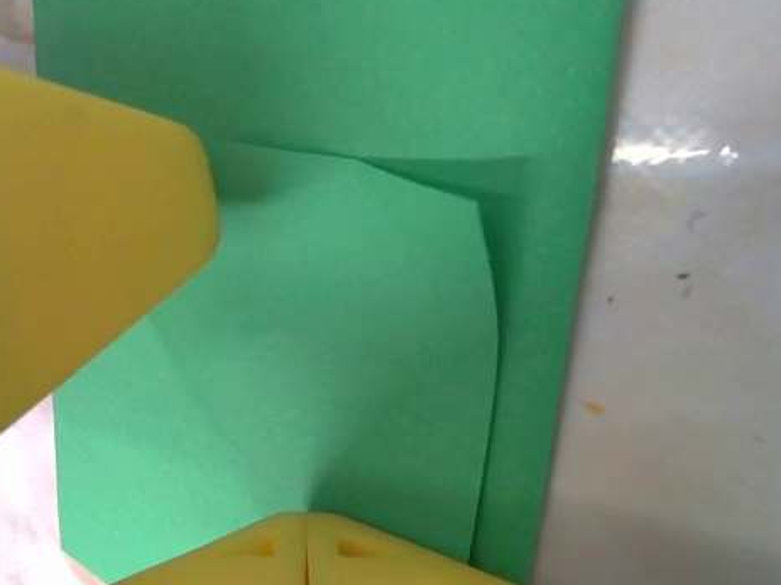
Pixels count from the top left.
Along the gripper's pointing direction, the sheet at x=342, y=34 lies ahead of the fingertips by 11 mm.
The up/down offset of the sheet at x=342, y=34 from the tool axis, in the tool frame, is 66 mm up.
